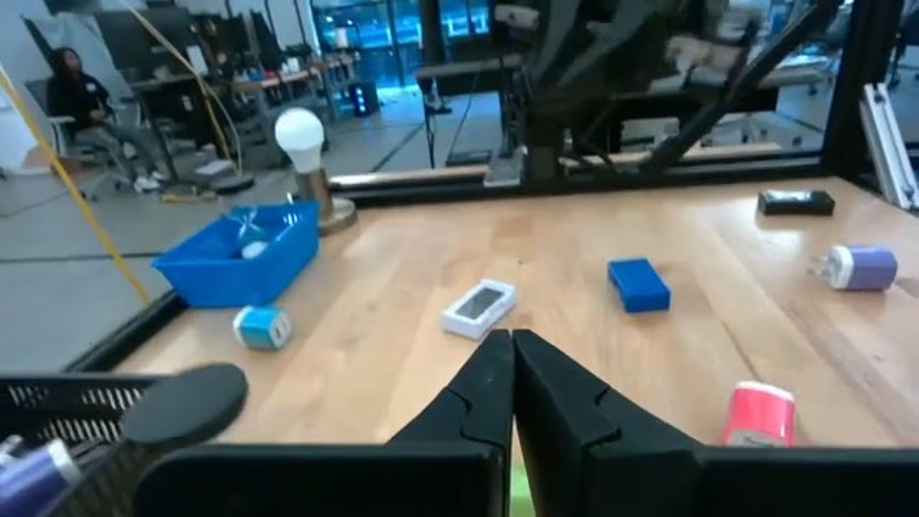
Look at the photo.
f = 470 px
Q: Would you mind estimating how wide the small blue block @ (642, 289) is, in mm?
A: Best guess: 37 millimetres.
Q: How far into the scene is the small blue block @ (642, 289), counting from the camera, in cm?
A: Estimated at 36.4 centimetres.
